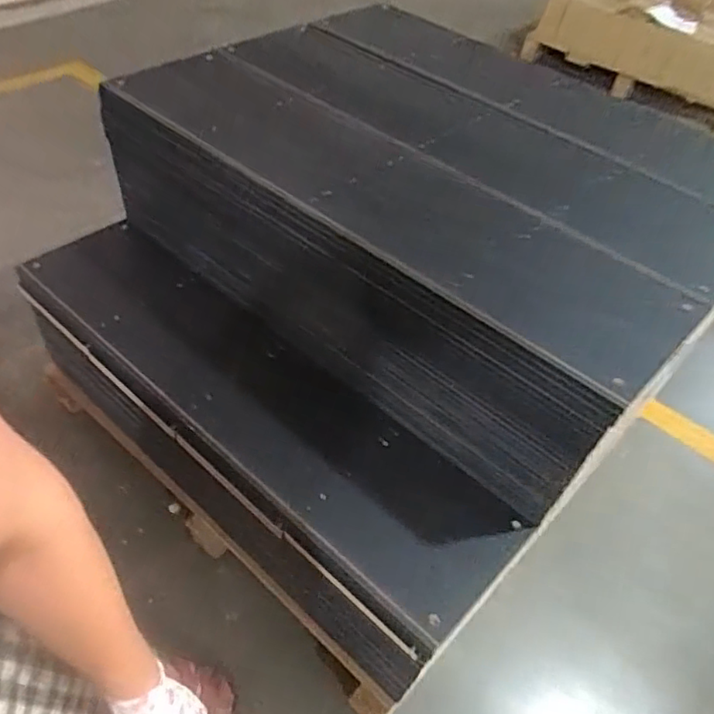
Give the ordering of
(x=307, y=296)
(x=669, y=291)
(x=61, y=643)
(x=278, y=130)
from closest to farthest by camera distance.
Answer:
(x=61, y=643)
(x=669, y=291)
(x=307, y=296)
(x=278, y=130)

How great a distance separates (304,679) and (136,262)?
953mm

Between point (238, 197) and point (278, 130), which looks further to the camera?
point (278, 130)

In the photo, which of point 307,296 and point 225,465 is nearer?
point 225,465

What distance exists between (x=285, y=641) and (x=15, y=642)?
872 mm

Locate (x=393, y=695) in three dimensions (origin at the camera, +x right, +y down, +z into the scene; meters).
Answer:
(0.064, 0.593, 0.965)

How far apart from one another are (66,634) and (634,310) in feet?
2.653

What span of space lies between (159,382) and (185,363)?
75 mm

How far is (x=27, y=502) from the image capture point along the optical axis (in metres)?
0.303

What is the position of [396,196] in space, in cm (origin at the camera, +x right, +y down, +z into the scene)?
(7.0, -28.8, 111.9)

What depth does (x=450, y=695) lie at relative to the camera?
109.7 cm

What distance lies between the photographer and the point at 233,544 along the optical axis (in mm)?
1160

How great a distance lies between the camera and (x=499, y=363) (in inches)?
33.73

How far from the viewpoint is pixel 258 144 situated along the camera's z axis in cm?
118.4

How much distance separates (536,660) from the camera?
3.853 feet

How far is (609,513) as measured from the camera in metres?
1.380

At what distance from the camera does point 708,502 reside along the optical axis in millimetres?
1469

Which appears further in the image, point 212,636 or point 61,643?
point 212,636

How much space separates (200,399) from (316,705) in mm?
639

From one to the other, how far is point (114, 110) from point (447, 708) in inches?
53.06

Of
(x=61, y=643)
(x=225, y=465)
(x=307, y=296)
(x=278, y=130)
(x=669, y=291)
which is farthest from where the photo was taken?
(x=278, y=130)

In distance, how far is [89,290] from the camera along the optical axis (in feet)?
4.097

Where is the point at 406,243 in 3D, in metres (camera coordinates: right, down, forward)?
(0.087, -0.201, 1.100)
